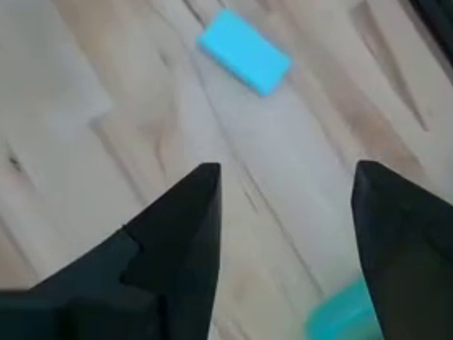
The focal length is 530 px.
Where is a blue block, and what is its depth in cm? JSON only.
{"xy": [245, 52], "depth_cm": 36.2}
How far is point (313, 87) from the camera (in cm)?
38.2
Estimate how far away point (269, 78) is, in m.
0.362
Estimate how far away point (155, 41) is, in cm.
36.8
